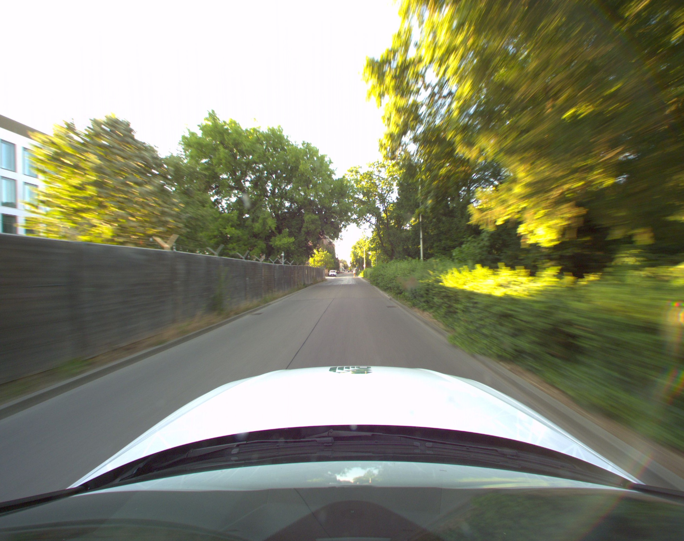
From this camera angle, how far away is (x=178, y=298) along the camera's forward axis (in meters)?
7.01

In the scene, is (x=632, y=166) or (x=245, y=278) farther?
(x=245, y=278)

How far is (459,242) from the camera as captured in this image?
48.2ft

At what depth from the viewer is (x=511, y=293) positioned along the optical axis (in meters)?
4.21

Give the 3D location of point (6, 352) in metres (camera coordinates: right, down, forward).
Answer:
(-4.81, 1.17, 3.61)

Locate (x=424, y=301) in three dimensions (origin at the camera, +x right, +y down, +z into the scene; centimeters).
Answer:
(280, 117, 925)

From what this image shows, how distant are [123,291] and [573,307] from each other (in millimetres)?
7546

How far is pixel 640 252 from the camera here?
8.51 metres

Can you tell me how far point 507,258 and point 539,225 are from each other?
4.29 metres

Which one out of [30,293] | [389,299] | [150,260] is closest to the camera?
[30,293]

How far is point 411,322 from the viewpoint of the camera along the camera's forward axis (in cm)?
764

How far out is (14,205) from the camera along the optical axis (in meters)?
27.5

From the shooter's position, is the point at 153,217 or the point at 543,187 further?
the point at 153,217

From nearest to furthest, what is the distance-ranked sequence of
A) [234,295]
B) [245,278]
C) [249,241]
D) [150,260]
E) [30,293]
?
[30,293] < [150,260] < [234,295] < [245,278] < [249,241]

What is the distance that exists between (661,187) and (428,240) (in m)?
12.9

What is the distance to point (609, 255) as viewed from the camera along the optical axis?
23.6ft

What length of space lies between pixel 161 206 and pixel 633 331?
11.7 metres

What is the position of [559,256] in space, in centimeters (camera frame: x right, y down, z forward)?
(617, -35, 742)

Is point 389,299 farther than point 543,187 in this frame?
Yes

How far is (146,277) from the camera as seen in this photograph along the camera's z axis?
597cm

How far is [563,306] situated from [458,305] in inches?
104

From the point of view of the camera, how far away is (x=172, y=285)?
687 centimetres

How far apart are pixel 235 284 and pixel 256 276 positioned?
2.91 meters
